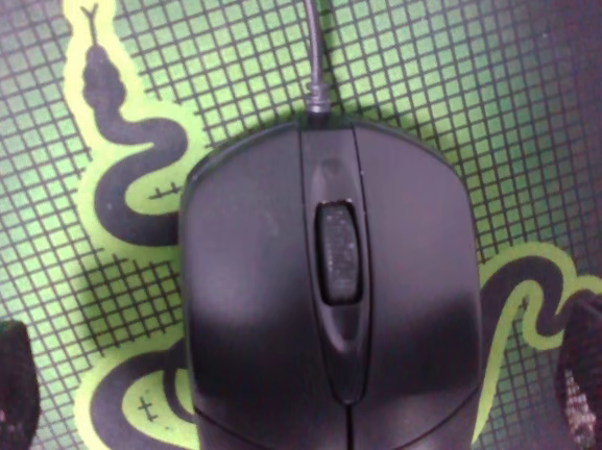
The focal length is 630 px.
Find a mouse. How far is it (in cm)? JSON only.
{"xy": [332, 311], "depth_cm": 11.9}
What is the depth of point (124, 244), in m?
0.135
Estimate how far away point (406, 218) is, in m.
0.121
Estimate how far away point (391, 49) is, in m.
0.131
